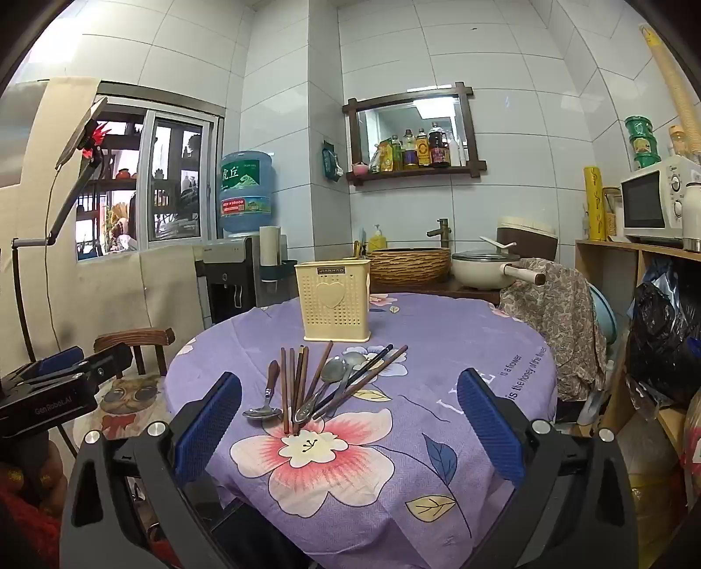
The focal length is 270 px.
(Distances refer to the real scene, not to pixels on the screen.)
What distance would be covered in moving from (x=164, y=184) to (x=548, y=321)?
5.929 feet

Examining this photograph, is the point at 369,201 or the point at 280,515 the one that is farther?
the point at 369,201

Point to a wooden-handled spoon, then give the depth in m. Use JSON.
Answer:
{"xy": [267, 396], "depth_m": 0.331}

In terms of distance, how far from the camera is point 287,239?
128.2 centimetres

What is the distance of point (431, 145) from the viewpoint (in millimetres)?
1166

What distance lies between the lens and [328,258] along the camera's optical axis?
1.345 meters

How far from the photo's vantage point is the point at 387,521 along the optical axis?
16.0 centimetres

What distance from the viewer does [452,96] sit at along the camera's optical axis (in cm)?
110.7

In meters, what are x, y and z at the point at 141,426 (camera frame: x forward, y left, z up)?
(0.356, 0.403, -0.253)

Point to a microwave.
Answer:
[653,201]

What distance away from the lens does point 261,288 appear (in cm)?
113.6

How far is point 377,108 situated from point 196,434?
5.661ft

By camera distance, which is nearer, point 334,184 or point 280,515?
point 280,515

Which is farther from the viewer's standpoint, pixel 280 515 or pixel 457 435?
pixel 457 435

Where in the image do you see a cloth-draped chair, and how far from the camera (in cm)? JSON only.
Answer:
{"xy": [552, 307], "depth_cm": 76.7}

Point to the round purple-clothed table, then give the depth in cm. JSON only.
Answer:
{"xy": [460, 350], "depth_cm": 41.9}

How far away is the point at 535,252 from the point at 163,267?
64.27 inches

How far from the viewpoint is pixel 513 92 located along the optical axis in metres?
0.955

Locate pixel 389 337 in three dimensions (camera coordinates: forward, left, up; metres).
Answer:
(0.537, -0.080, -0.084)

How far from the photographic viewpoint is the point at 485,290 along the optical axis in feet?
2.985

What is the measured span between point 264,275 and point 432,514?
1.063m

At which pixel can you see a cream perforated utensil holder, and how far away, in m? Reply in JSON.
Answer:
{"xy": [333, 302], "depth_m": 0.515}
